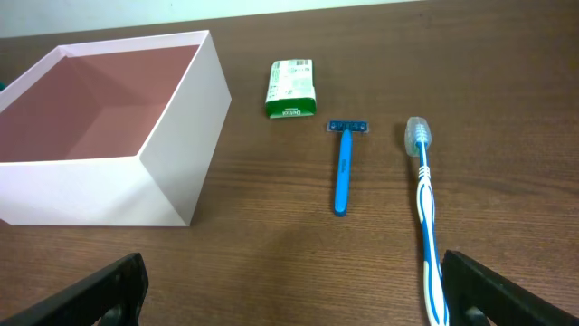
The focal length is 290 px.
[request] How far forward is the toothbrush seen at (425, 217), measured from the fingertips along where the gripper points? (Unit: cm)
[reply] 11.7 cm more.
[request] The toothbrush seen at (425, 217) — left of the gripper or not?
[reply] no
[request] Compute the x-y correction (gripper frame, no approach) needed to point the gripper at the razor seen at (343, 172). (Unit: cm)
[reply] In the gripper's frame, pointing the fingers straight at the razor seen at (343, 172) calls for a shift of 4.9 cm right and 4.7 cm down.
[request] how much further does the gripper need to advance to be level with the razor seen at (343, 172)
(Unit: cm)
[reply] Around 16.4 cm to go.
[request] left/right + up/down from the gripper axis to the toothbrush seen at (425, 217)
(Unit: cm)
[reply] It's 10.7 cm right and 6.2 cm down in the gripper's frame.
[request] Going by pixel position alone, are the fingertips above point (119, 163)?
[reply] No.
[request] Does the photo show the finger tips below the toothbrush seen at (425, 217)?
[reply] Yes.
